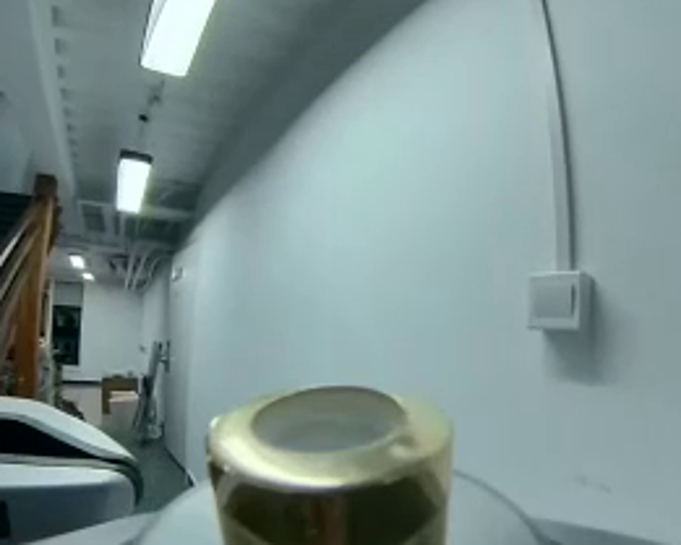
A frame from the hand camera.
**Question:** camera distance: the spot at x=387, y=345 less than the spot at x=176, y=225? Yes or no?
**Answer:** yes

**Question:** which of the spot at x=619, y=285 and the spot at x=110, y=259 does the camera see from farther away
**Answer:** the spot at x=110, y=259

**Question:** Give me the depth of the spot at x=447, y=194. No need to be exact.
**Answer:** 821 millimetres

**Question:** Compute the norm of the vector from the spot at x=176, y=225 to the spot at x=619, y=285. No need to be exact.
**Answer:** 4181 millimetres

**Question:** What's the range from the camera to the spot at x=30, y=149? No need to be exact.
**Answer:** 2144 millimetres

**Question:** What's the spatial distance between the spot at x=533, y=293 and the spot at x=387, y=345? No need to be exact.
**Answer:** 422 millimetres

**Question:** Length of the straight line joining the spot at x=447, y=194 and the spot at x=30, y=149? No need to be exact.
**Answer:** 2664 millimetres

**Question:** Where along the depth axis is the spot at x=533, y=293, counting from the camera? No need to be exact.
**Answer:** 565 millimetres

